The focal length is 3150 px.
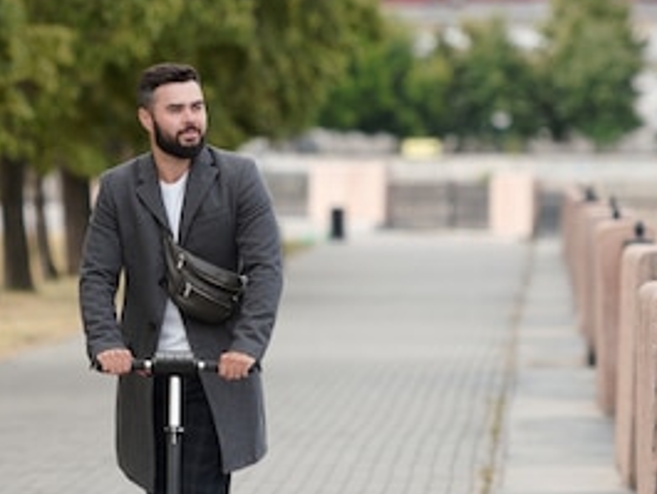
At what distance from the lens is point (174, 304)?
934 centimetres

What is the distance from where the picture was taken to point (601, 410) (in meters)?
23.0

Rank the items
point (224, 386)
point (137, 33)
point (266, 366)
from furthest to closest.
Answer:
point (137, 33), point (266, 366), point (224, 386)

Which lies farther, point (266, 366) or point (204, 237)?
point (266, 366)

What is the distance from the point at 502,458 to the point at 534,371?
8.83 meters

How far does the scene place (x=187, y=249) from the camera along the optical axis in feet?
30.8

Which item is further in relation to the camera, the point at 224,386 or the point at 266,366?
the point at 266,366

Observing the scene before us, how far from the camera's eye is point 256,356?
916cm

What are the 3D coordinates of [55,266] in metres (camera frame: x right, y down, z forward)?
(-4.85, 0.35, 56.01)

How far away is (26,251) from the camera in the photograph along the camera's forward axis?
45.7 metres

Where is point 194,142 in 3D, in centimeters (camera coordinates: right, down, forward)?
(-39, -31, 927)

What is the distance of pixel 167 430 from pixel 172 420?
130 millimetres

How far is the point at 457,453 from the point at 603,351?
3.09m

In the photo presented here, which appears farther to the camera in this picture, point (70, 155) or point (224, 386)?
point (70, 155)

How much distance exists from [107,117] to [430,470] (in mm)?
25081

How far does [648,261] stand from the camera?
1597 centimetres

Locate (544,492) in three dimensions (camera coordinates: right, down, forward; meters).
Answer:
(1.15, 1.31, 16.91)

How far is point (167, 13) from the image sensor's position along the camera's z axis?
33875mm

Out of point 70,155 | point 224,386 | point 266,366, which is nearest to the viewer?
point 224,386

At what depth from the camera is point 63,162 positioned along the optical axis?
1779 inches

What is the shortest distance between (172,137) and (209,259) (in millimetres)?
404

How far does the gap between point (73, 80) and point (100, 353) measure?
98.8 feet

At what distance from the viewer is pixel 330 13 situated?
47.9 m
